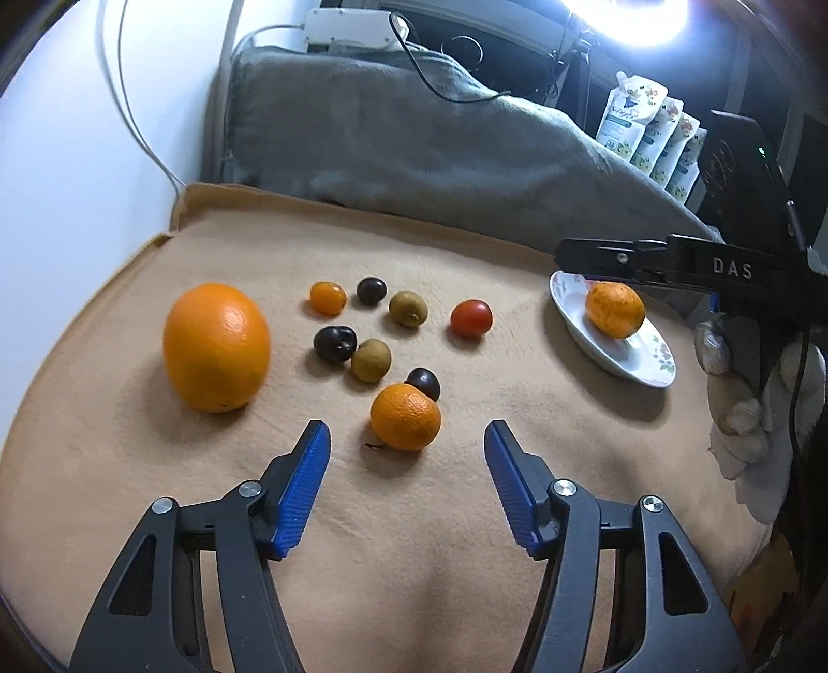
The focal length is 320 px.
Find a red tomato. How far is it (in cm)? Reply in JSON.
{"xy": [471, 319], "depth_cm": 23.8}
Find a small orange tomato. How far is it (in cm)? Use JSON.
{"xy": [327, 298], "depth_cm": 22.3}
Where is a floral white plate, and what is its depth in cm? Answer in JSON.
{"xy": [652, 357], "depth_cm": 28.7}
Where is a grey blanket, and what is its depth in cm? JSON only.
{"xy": [414, 145], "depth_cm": 28.3}
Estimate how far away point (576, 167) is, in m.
0.29
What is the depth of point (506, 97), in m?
0.26
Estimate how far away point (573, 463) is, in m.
0.19
